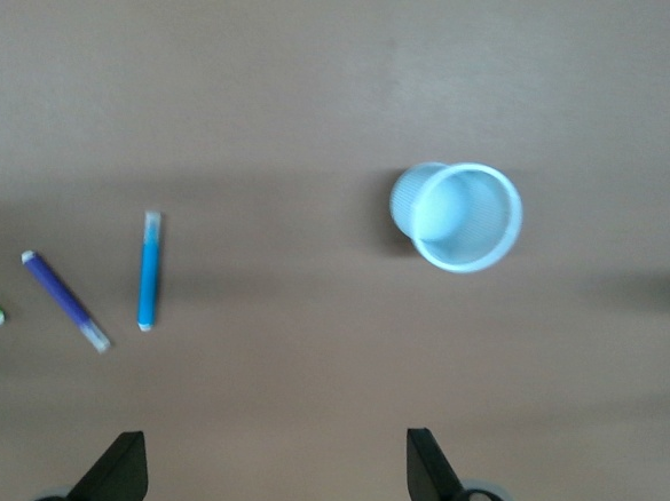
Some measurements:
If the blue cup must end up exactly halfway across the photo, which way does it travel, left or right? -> Left.
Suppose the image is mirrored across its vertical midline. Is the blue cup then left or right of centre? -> Left.
